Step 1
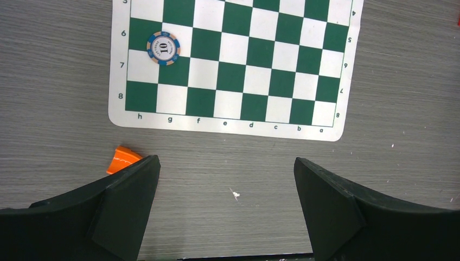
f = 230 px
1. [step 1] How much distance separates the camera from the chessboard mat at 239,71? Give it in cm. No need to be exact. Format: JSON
{"value_cm": 31}
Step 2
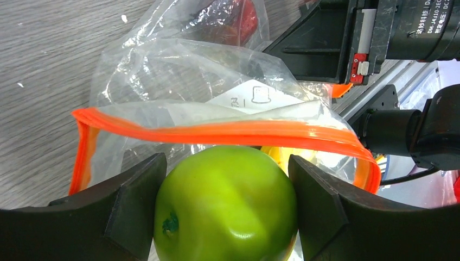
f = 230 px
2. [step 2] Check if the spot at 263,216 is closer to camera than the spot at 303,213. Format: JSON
{"value": true}
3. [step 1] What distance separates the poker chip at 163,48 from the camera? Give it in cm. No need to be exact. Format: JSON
{"value_cm": 29}
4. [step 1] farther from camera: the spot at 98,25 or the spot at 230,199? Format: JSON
{"value": "spot at 230,199"}
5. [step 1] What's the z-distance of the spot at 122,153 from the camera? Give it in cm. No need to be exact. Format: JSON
{"value_cm": 29}
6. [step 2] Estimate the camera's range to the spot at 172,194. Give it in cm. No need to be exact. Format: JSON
{"value_cm": 10}
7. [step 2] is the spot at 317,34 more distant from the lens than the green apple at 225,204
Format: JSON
{"value": true}
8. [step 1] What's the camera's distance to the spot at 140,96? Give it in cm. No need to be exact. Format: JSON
{"value_cm": 29}
